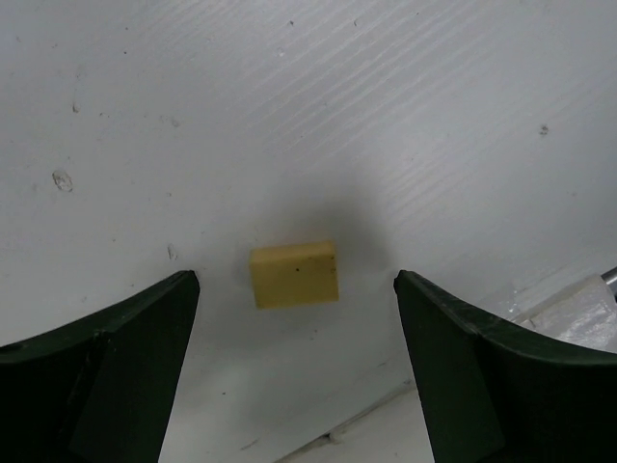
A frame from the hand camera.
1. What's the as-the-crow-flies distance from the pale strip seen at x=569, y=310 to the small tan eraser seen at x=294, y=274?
approx. 4.9 inches
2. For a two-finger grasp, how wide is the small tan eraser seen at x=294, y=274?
approx. 1.3 inches
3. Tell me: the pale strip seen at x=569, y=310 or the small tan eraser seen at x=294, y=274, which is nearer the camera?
the small tan eraser
